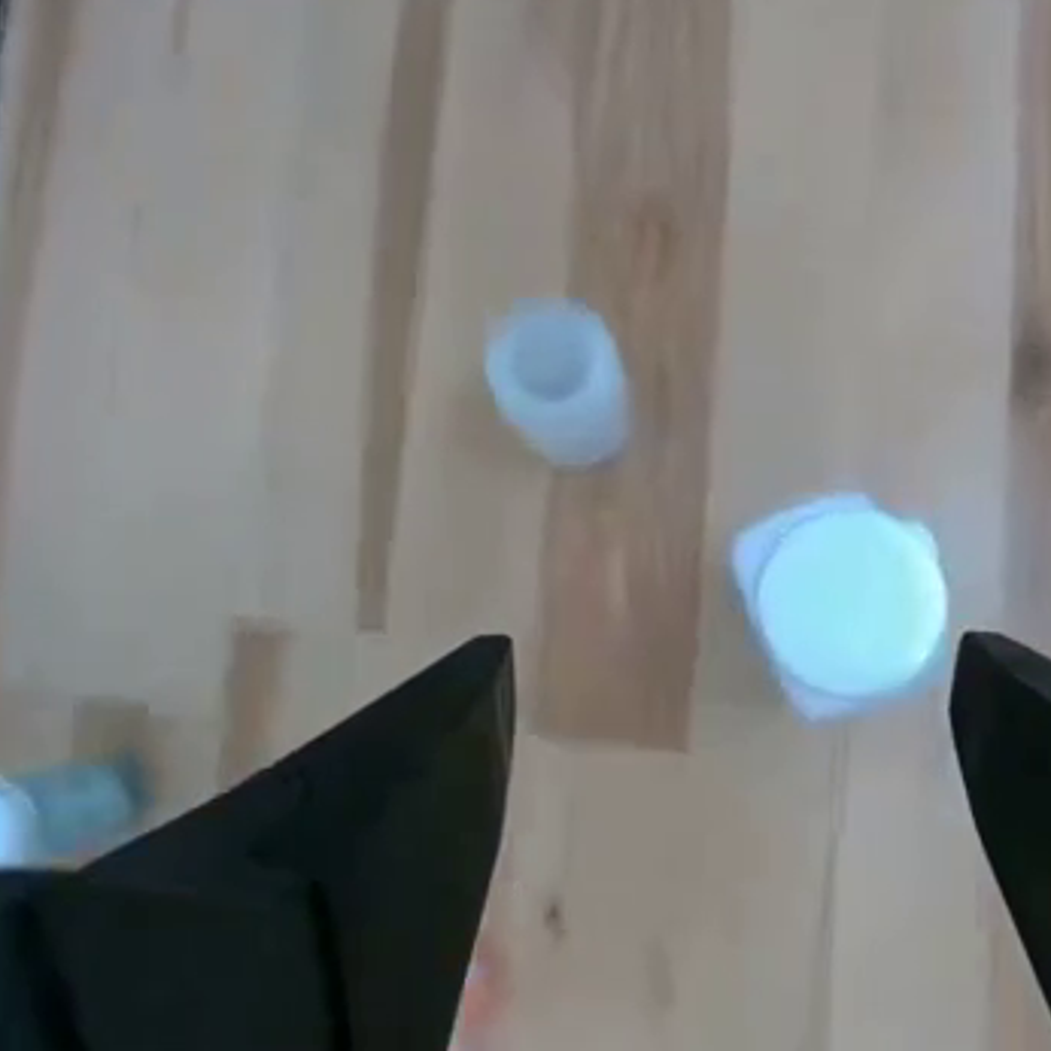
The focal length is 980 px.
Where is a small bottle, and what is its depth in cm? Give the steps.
Position in the image: (557, 381)
Endpoints: (490, 384), (624, 384)
Size in pixels = 624 − 490 = 134 px
Physical size ≈ 3.2 cm
Distance from the camera = focal length × physical size ÷ size in pixels = 980 × 3.2 ÷ 134 = 23.4 cm
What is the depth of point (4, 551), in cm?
29.1
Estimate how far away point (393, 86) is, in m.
0.308
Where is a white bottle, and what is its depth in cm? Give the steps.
Position in the image: (833, 563)
Endpoints: (753, 633), (941, 571)
Size in pixels = √((941 − 753)² + (633 − 571)²) = 198 px
Physical size ≈ 4.1 cm
Distance from the camera = focal length × physical size ÷ size in pixels = 980 × 4.1 ÷ 198 = 20.3 cm
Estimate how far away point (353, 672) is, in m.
0.285
